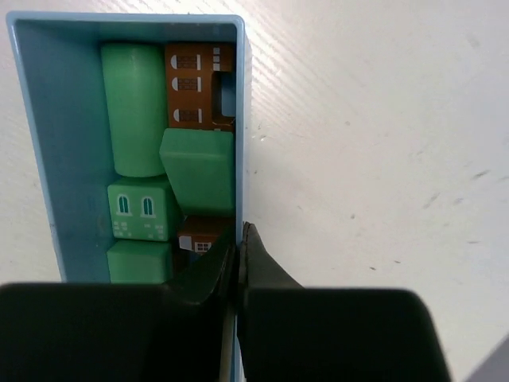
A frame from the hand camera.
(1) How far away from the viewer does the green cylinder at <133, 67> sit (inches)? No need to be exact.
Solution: 5 inches.
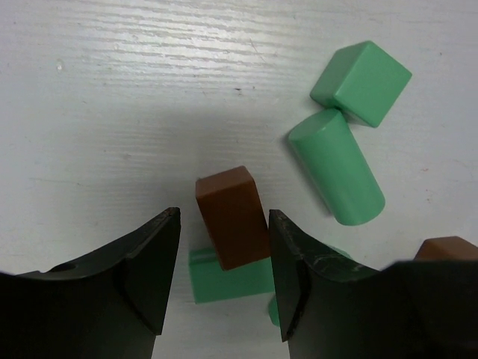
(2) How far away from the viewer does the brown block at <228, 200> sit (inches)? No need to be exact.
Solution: 6 inches.
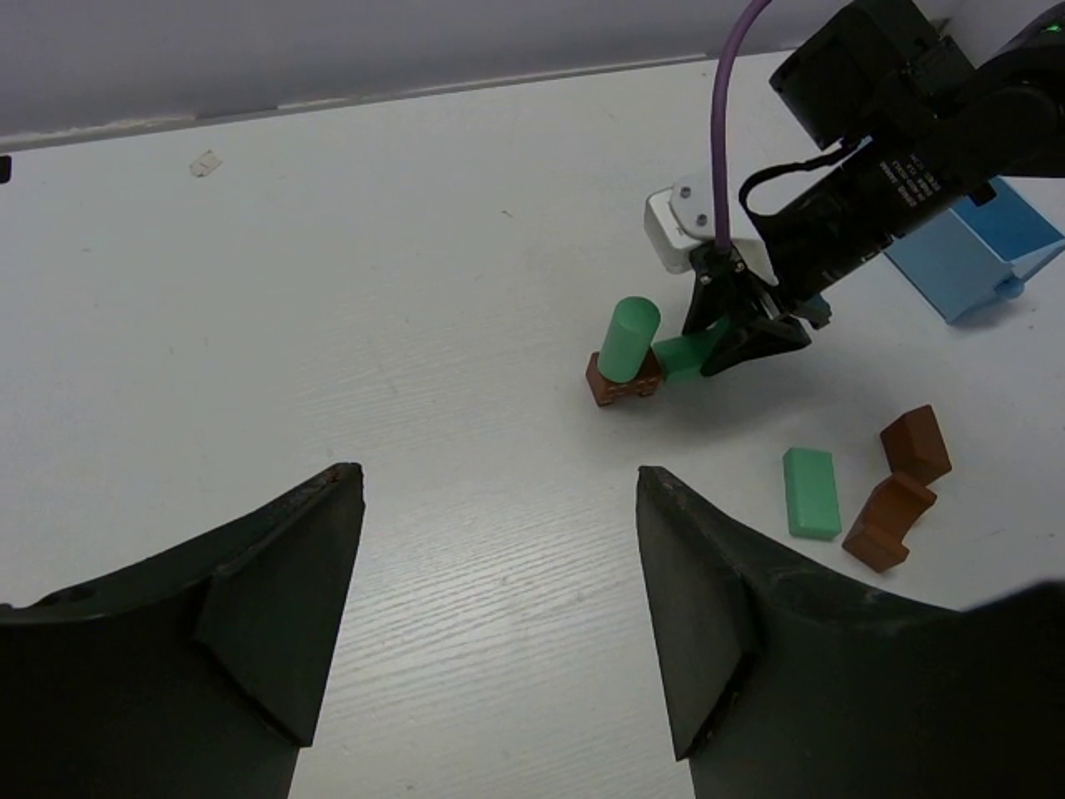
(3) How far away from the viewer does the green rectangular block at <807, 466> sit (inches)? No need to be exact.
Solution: 18 inches.
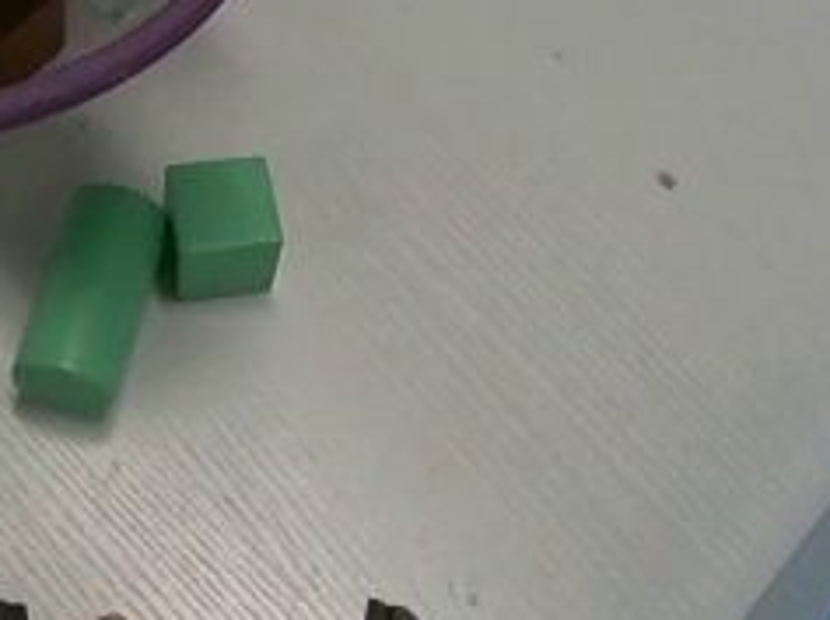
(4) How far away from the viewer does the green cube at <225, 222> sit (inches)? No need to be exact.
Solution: 15 inches.
